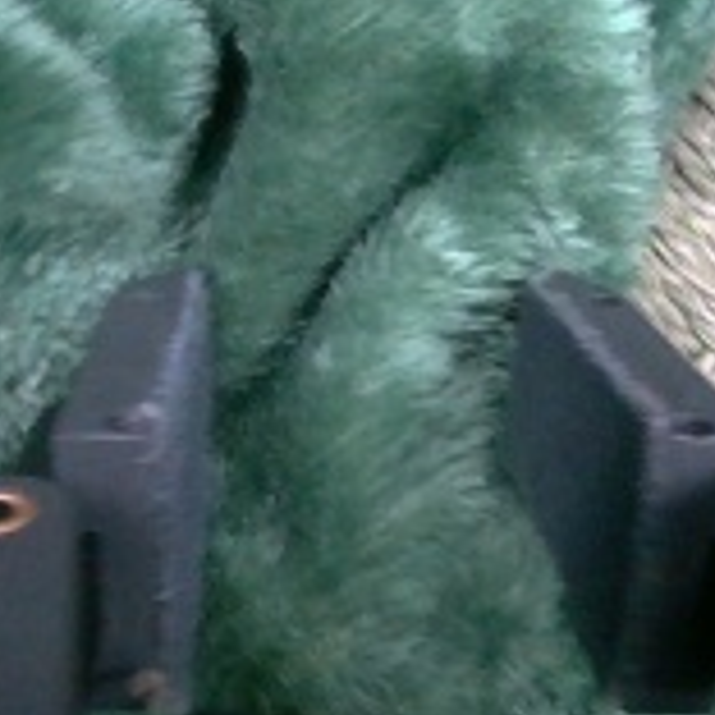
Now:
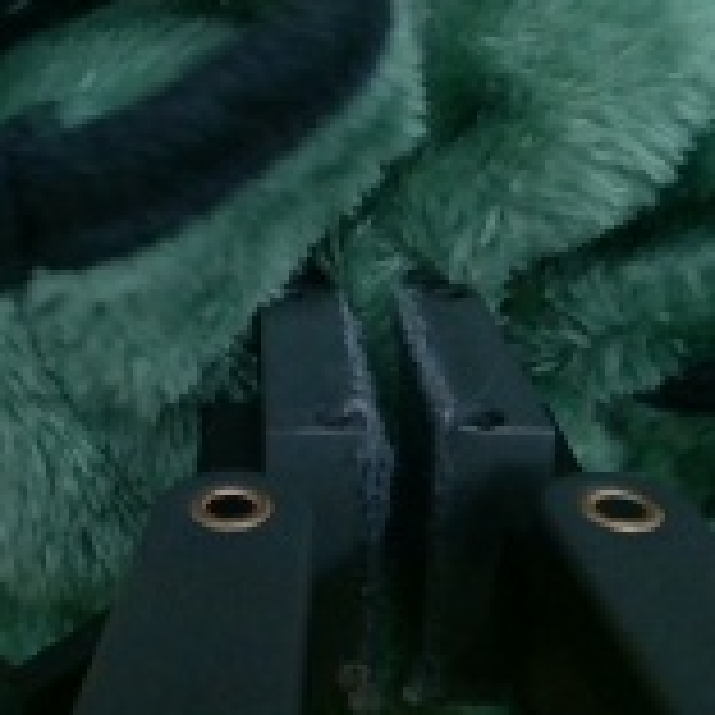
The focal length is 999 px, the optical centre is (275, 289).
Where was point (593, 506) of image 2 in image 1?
on the gripper
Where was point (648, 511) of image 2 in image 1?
on the gripper
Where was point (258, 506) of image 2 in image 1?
on the gripper
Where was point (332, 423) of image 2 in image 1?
on the gripper
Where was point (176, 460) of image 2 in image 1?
on the gripper
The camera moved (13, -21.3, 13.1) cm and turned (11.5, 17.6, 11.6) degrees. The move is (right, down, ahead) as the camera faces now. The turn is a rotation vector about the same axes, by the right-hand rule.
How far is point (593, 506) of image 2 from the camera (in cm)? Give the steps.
Match in image 1: it moves with the camera, so can't triangulate
Depth by eye ≈ 7.2 cm
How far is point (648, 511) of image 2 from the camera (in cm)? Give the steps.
Match in image 1: it moves with the camera, so can't triangulate
Depth by eye ≈ 7.2 cm
